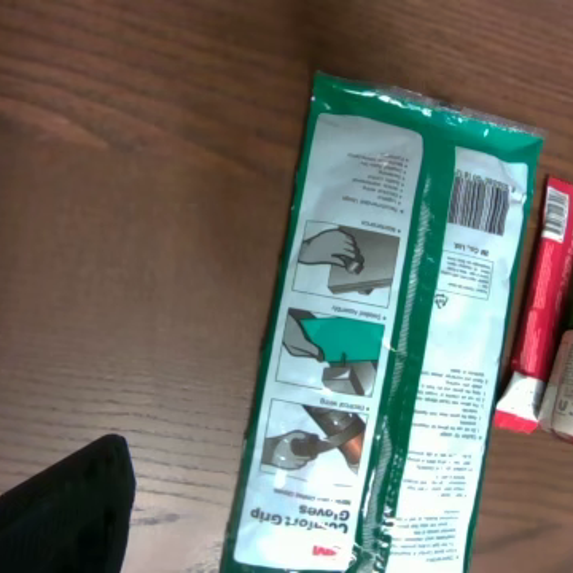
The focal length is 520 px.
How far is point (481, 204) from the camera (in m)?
0.294
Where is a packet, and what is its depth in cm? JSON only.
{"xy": [390, 350], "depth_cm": 27.5}
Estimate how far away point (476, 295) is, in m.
0.292
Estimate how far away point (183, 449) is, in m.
0.269
